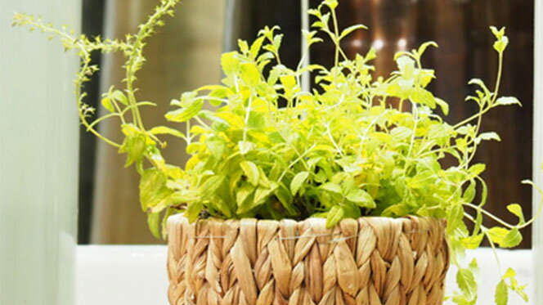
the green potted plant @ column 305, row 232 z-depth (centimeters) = 97
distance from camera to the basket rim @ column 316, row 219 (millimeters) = 974
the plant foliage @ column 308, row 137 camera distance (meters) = 1.01
